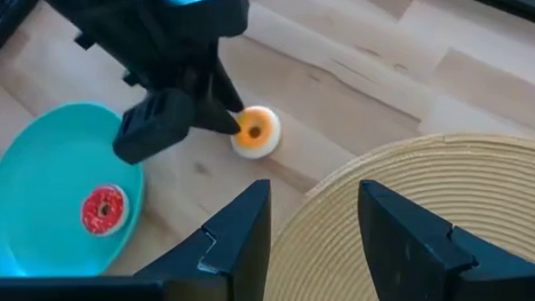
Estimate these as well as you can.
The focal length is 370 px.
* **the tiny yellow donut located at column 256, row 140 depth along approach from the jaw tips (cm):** 23.2
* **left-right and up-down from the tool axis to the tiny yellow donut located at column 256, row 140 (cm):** 3.9 to the left, then 7.1 down
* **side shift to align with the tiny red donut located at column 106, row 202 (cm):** 18.8 to the left
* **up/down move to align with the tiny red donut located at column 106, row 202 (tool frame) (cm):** 13.3 down
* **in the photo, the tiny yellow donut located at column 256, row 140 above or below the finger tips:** above
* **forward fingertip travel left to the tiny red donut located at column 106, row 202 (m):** 0.224
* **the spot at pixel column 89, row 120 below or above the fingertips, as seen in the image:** above
